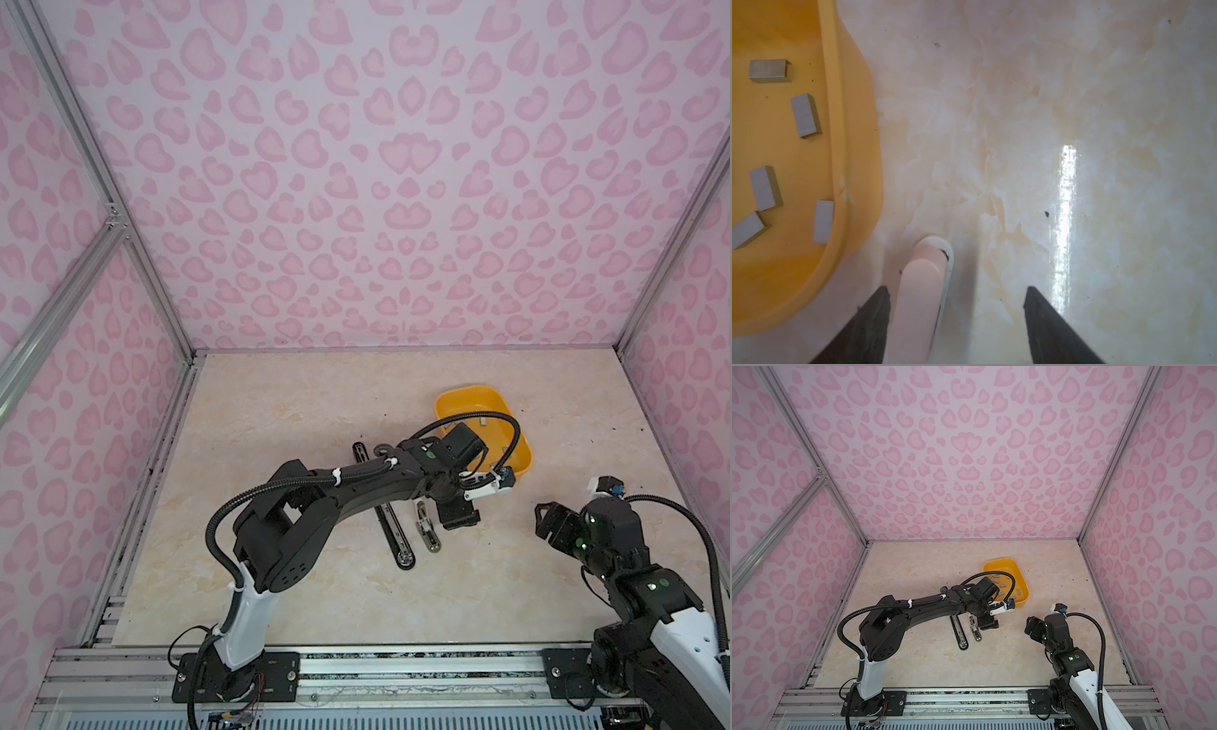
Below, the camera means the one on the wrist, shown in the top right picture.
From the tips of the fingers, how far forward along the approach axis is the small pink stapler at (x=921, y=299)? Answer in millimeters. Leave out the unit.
7

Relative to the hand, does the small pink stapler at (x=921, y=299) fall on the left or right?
left

